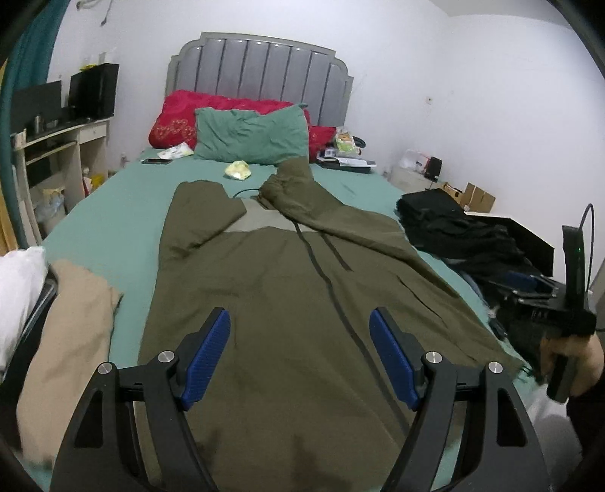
Farther one, pixel 286,277 or pixel 266,410?
Answer:
Between pixel 286,277 and pixel 266,410, the object deeper in the scene is pixel 286,277.
Distance between pixel 268,107 and pixel 149,206 please
Answer:
The estimated distance from pixel 149,206 to pixel 268,107 is 97.6 centimetres.
Depth comparison between pixel 149,206 and pixel 160,95: which is farther?
Answer:
Depth comparison of pixel 149,206 and pixel 160,95: the farther is pixel 160,95.
Tell me how far it is between pixel 266,410 and pixel 206,77.
Answer:
Going straight from pixel 266,410 to pixel 206,77 covers 179.4 centimetres.
